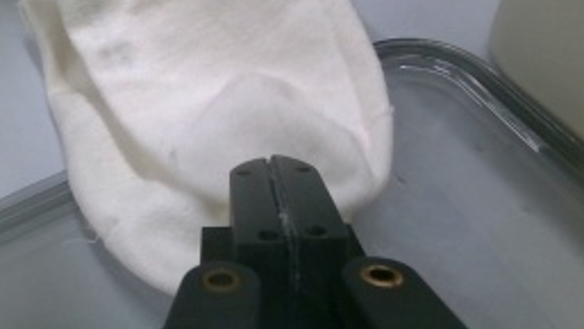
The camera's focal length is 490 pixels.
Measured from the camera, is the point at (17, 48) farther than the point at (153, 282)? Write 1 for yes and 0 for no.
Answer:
1
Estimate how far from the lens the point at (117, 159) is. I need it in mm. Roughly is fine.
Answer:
Approximately 111 millimeters.
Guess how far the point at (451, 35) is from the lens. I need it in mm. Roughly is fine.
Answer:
Approximately 183 millimeters.
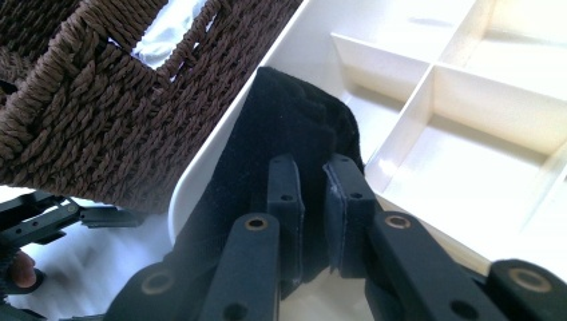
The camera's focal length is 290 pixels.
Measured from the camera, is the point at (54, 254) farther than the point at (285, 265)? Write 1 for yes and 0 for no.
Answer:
1
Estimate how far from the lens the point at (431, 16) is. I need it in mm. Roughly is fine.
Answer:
Approximately 180 millimeters.
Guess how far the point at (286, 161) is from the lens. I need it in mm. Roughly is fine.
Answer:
Approximately 98 millimeters.
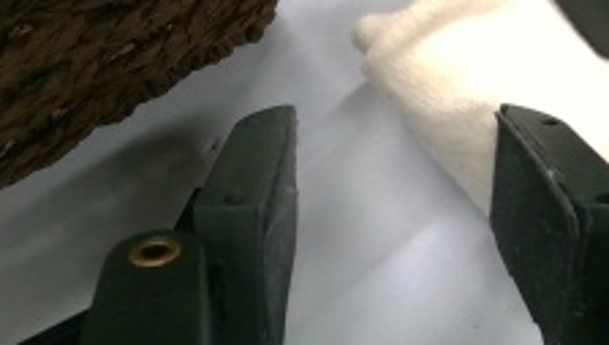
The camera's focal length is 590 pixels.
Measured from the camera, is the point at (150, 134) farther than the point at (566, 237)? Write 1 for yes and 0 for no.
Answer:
1
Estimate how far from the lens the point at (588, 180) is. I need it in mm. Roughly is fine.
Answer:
Approximately 70 millimeters.
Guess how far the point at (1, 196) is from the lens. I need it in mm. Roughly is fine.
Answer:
Approximately 121 millimeters.
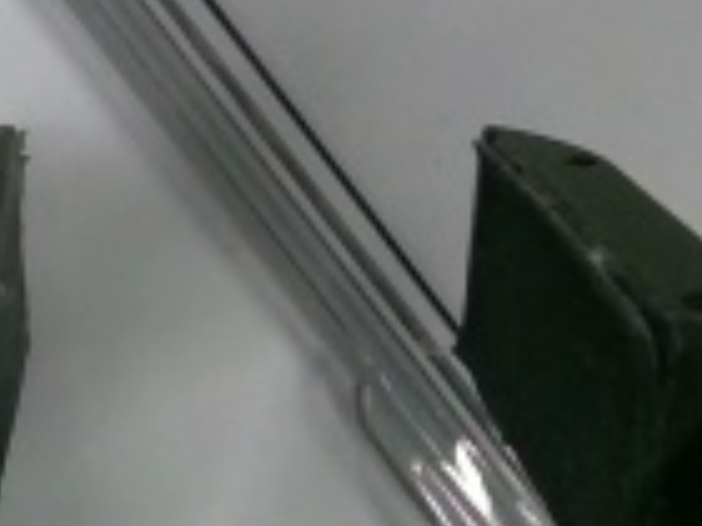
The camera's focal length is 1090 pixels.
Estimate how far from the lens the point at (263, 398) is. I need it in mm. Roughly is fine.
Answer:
Approximately 118 millimeters.
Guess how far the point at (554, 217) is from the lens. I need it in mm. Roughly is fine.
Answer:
Approximately 86 millimeters.
